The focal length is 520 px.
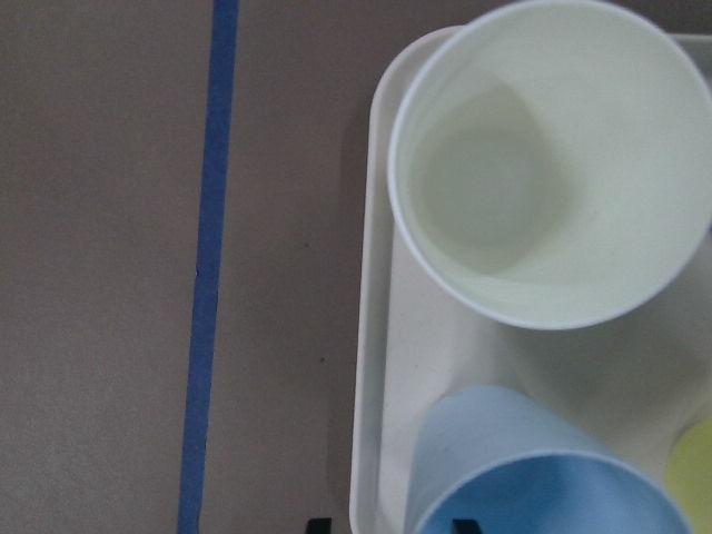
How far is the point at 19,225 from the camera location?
8.34 inches

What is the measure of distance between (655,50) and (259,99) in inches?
5.42

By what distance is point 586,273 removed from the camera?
0.148 meters

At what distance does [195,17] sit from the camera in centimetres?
20.2

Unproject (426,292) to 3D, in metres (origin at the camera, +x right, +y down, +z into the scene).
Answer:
(0.028, 0.009, 0.207)

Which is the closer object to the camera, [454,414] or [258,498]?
[454,414]

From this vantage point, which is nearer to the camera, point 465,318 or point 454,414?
point 454,414

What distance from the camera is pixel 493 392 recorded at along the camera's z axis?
0.201m

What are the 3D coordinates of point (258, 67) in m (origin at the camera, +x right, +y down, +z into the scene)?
(-0.038, -0.080, 0.203)

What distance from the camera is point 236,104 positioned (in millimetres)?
204

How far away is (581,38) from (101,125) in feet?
0.579

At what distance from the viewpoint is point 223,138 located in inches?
8.10

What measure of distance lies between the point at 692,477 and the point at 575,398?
0.047m

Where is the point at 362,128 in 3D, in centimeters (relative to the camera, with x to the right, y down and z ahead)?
(0.2, -5.6, 20.4)

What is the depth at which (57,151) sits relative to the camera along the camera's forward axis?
0.684 feet

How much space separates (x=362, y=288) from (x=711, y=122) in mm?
120

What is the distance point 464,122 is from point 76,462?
0.698 ft

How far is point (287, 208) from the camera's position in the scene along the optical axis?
207mm

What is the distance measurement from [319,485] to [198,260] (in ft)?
0.350

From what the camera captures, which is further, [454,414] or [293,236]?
[293,236]

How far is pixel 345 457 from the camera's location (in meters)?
0.217
